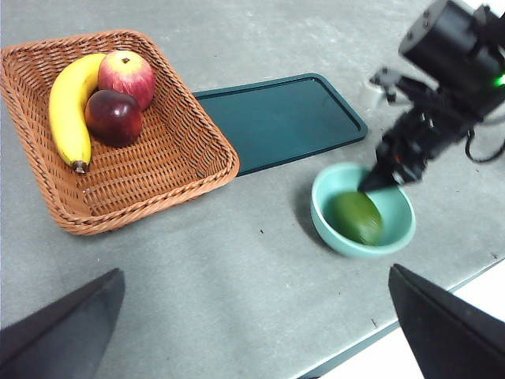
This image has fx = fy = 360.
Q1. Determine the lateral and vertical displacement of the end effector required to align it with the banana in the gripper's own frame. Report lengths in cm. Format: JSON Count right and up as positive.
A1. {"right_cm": -21.8, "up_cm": 1.6}

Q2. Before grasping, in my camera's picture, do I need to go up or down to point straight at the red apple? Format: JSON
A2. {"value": "up"}

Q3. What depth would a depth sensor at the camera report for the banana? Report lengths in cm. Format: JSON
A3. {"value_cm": 41.2}

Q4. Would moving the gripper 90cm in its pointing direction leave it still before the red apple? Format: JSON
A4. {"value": false}

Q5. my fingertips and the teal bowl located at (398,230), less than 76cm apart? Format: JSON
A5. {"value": true}

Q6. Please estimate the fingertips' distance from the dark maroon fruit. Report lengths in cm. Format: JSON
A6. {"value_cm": 34.6}

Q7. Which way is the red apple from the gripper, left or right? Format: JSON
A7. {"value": "left"}

